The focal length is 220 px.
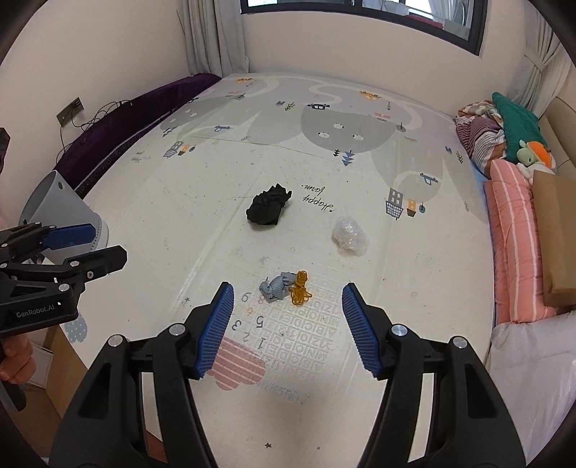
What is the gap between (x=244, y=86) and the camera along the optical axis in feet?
3.592

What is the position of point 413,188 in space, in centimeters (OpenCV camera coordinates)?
(38.4, -13.0, 59.4)

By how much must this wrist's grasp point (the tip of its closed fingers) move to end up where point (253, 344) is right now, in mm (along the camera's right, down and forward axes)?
(-70, 190, 269)

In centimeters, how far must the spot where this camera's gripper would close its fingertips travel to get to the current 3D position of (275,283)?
32.1

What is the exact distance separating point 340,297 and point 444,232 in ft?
1.196

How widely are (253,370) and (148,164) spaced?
807 millimetres

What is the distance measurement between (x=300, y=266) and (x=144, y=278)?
402mm

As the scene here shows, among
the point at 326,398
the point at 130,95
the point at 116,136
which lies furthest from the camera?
the point at 130,95

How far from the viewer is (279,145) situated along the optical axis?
0.709 metres

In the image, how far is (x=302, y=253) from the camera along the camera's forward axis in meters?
0.501

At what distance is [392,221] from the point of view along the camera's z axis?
0.534 m

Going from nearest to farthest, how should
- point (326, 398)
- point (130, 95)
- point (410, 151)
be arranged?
point (326, 398) → point (410, 151) → point (130, 95)

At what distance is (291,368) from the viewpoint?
0.370m

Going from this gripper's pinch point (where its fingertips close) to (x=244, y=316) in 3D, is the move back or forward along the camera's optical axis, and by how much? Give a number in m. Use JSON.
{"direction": "forward", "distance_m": 0.300}

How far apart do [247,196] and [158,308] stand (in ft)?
1.221

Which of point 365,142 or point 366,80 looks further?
point 366,80

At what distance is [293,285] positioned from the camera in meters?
0.459

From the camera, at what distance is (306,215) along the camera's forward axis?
557mm

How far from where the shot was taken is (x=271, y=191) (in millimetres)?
534

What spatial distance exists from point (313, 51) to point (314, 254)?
1290mm

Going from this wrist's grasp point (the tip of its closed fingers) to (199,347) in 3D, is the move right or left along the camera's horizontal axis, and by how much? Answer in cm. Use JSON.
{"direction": "left", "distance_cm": 3.6}

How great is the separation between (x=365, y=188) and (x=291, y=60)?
1153mm

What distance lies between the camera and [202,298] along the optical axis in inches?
17.70

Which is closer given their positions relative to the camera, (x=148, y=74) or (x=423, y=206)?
(x=423, y=206)

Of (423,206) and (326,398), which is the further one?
(423,206)

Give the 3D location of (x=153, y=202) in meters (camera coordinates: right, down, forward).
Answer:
(-0.429, -0.091, 0.611)

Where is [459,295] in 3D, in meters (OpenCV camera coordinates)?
(0.429, 0.162, 0.415)
